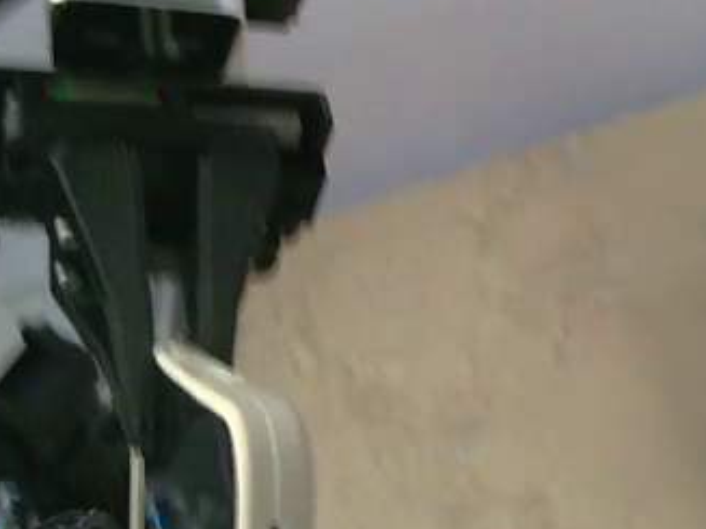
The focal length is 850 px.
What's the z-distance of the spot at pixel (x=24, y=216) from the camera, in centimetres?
It's roughly 26 cm from the lens.
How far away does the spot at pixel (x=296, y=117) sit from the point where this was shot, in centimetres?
Somewhere near 26 cm.
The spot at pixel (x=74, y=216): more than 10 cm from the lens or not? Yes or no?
yes
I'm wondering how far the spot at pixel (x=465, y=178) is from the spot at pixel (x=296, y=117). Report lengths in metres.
roughly 0.56 m
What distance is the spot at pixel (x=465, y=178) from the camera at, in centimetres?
Around 80 cm.
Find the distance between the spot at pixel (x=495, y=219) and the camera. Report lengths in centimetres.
I'd say 74 cm.
